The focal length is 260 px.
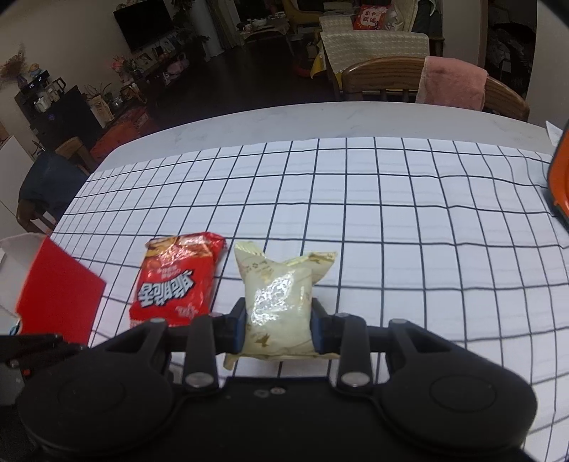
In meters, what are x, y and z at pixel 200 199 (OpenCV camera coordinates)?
(-0.105, -0.057, 0.338)

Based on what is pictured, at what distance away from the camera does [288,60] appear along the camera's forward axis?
8.327ft

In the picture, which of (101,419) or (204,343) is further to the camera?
(204,343)

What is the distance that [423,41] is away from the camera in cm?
111.1

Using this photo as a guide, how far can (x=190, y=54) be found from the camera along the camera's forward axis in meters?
3.053

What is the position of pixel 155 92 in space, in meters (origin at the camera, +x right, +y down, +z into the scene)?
(-1.449, -1.759, 2.494)

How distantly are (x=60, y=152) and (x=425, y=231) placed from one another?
1196 millimetres

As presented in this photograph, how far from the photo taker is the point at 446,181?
0.263 metres

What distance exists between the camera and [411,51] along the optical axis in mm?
1192

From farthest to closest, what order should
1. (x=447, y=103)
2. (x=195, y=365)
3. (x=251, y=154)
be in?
(x=447, y=103), (x=251, y=154), (x=195, y=365)

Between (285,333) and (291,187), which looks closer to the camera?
(285,333)

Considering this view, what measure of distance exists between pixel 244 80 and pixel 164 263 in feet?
9.230

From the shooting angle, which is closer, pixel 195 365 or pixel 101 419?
pixel 101 419

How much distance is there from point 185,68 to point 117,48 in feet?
3.603

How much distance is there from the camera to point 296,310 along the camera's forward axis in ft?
0.414

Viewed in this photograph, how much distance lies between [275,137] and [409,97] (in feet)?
1.268

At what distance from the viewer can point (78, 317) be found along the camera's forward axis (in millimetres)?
243

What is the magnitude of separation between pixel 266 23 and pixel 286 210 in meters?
3.463

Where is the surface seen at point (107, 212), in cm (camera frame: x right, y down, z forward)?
(-29.4, -5.2, 38.6)

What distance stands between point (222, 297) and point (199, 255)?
4.6 cm

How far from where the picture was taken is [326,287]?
0.231 m

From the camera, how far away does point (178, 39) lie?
300.6 cm

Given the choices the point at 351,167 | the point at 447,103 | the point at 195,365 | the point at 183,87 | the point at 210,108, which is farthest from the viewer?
the point at 183,87
